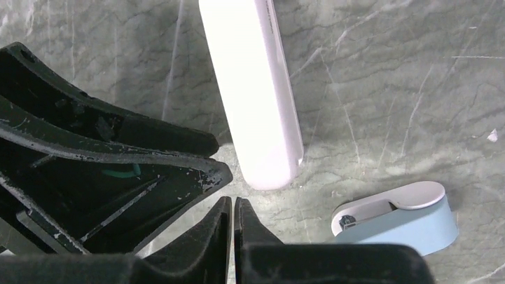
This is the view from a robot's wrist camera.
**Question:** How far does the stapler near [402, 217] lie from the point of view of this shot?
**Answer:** around 15.6 cm

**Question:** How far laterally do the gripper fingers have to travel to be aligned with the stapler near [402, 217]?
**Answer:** 8.7 cm to the right

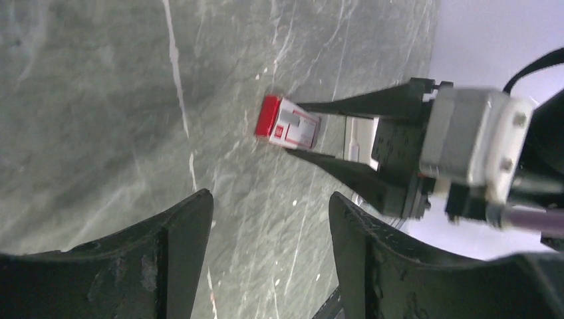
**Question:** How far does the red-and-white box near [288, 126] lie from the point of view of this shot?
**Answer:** around 24.8 cm

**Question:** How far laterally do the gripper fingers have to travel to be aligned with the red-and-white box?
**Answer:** 1.2 cm to the right

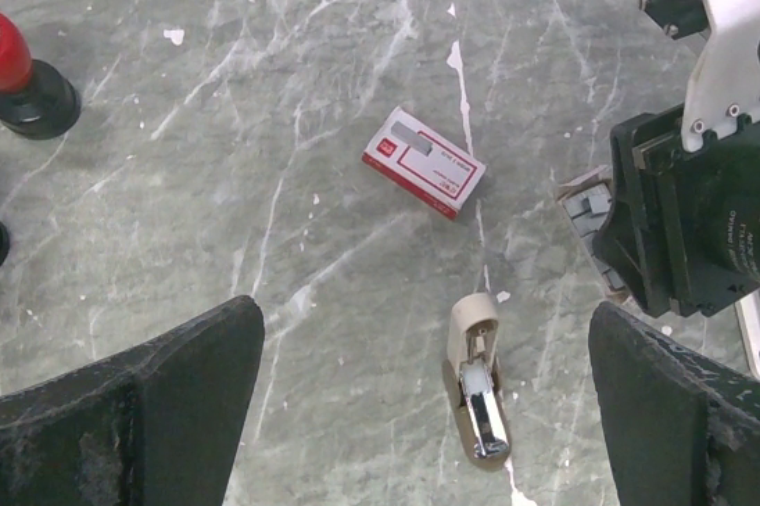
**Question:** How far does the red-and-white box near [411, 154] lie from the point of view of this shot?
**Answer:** around 36.7 cm

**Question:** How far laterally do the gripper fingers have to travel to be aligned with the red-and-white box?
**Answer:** 1.8 cm to the left

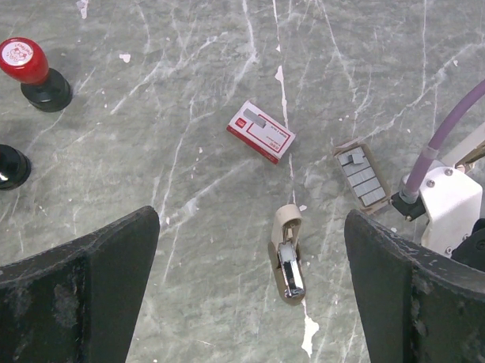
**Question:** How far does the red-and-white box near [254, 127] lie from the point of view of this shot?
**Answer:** around 37.6 cm

